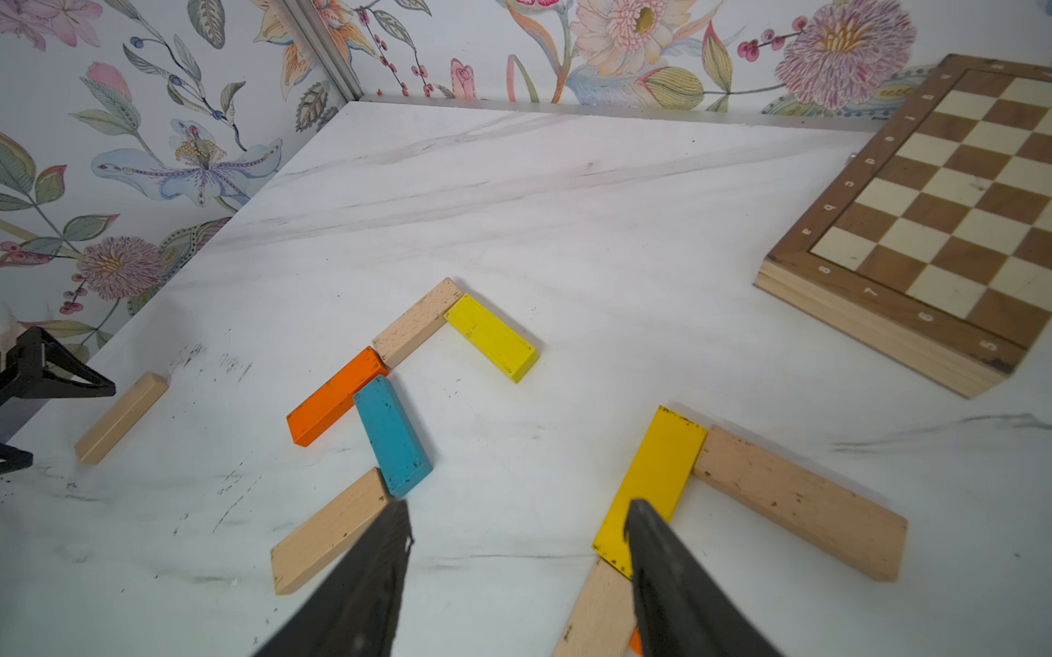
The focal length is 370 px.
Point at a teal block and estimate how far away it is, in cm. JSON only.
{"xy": [403, 459], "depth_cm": 26.5}
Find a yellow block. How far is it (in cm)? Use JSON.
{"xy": [663, 464], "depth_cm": 21.9}
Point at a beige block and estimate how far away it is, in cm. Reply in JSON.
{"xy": [334, 528], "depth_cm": 25.4}
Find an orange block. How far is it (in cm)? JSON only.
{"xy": [330, 402], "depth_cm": 31.1}
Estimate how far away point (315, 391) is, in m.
0.341
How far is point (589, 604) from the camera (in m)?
0.195
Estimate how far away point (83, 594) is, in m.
0.300
